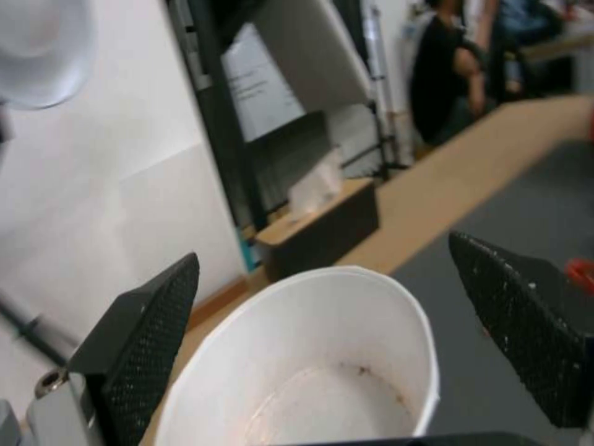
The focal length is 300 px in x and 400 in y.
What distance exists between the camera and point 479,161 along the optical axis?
0.648m

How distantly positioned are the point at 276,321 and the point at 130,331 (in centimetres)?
26.7

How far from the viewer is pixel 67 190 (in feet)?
1.589

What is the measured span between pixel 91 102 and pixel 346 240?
453 millimetres

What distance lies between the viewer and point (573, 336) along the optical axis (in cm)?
7.0

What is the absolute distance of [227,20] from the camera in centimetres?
87.1

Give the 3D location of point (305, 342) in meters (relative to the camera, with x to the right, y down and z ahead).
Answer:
(0.010, 0.101, 0.344)

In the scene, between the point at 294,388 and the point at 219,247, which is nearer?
the point at 294,388

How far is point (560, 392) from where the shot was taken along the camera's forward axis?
0.075 meters

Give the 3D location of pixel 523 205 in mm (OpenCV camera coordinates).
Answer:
(365, -22, 484)

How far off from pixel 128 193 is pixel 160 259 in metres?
0.104

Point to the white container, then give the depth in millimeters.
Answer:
(310,358), 346 millimeters

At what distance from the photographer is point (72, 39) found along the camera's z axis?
29.7cm

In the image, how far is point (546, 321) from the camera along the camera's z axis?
7.7 cm

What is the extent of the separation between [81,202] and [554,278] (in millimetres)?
595

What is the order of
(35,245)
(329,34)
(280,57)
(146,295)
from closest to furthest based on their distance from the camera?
(146,295), (35,245), (329,34), (280,57)

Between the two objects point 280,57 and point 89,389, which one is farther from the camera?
point 280,57

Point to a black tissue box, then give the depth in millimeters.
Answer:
(322, 228), 517 millimeters

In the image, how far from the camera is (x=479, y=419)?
265mm
